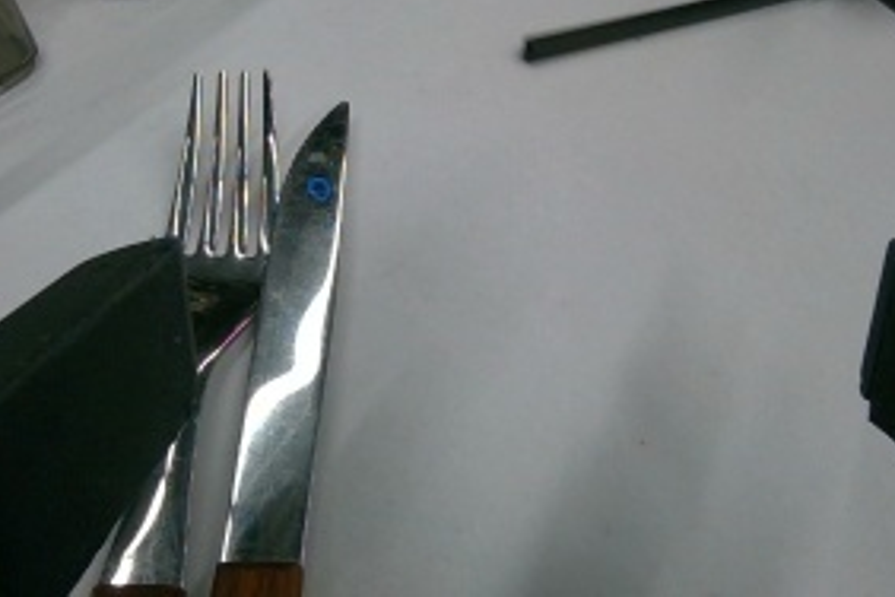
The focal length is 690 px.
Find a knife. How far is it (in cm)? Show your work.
Pixel: (277, 455)
Opposite edges: (256, 345), (325, 357)
Size in the image = √((325 - 256)² + (357 - 345)²) = 70 px
Actual size ≈ 1.3 cm
Depth = focal length × actual size / size in the image = 690 × 1.3 / 70 = 12.8 cm
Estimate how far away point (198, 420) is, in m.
0.13
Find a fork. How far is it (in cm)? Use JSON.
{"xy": [226, 268], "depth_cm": 14.5}
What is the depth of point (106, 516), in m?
0.07
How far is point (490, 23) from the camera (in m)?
0.21
